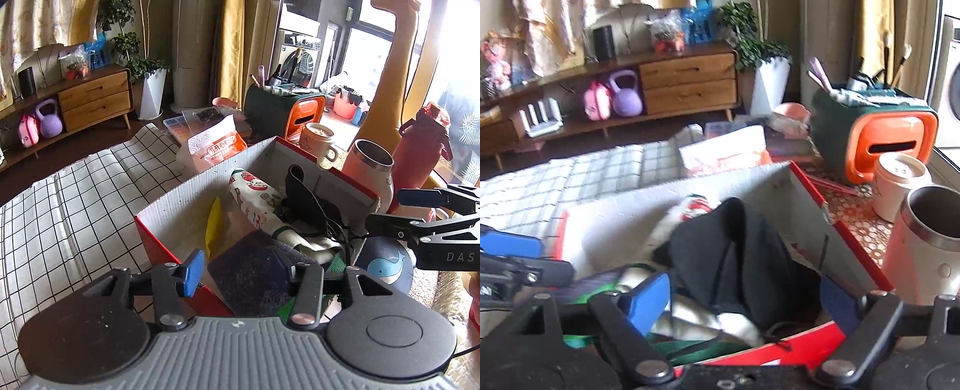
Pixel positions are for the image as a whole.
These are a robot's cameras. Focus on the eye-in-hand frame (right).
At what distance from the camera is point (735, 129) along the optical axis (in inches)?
22.45

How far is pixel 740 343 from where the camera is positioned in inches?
7.90

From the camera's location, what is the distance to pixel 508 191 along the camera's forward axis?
567mm

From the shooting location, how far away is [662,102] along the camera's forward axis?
1.592 meters

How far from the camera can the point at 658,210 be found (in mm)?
351

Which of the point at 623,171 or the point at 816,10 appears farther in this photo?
the point at 816,10

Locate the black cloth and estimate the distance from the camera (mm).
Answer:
(737,255), 259 mm

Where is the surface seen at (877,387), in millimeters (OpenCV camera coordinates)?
(31, 38, 48)

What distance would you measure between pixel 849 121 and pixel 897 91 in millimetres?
164

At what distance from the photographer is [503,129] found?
1530 millimetres

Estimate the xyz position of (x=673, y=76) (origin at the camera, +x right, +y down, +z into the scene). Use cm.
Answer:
(-24.2, -60.1, 151.9)

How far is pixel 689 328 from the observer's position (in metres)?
0.204

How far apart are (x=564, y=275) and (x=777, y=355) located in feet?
0.487

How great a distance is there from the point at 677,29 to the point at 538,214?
1.321m

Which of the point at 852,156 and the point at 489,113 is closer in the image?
the point at 852,156

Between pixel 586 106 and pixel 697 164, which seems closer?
pixel 697 164

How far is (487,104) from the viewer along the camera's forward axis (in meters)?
1.466

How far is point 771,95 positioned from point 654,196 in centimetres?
147.3
